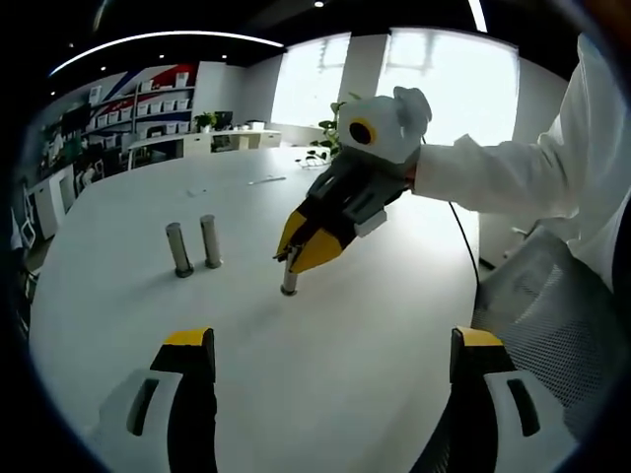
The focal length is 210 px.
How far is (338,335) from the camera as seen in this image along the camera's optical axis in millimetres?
191

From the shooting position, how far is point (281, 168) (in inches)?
27.95

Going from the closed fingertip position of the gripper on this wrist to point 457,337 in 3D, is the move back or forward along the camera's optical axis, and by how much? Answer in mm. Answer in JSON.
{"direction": "back", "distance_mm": 28}

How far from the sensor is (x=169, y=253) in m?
0.236

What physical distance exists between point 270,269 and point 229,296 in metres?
0.067

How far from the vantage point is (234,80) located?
381.4 centimetres

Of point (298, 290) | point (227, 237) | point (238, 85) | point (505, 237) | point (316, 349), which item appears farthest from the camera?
point (238, 85)

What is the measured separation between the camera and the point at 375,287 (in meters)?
0.262

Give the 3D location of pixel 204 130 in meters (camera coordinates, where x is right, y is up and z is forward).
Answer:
(-1.904, 1.694, 2.465)

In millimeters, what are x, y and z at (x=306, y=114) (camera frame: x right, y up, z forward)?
(-400, 2227, 3199)

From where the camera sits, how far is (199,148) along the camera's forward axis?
7.290 feet

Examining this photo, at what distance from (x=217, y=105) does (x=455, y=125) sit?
5.171 meters

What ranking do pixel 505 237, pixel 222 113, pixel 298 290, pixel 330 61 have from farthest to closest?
pixel 222 113
pixel 330 61
pixel 505 237
pixel 298 290

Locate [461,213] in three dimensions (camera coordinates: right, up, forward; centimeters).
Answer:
(51.0, 10.6, 68.3)

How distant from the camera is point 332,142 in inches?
31.53

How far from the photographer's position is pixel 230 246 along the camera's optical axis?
28.0 cm

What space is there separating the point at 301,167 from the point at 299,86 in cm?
347.4

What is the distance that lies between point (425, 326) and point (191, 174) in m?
0.720

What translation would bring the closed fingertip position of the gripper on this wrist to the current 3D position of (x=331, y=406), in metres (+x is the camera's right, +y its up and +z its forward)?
(-0.001, -0.072, 0.012)

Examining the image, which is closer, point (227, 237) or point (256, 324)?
point (256, 324)

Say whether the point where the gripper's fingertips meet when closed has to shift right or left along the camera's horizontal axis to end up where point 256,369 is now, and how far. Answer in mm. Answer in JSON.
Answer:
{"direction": "left", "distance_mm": 64}

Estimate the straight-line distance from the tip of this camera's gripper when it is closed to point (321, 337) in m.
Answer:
0.080

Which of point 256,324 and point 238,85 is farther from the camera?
point 238,85

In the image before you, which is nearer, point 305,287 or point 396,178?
point 396,178

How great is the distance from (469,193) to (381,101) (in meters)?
0.146

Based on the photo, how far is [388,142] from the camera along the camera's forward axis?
15.5cm

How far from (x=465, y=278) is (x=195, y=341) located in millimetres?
386
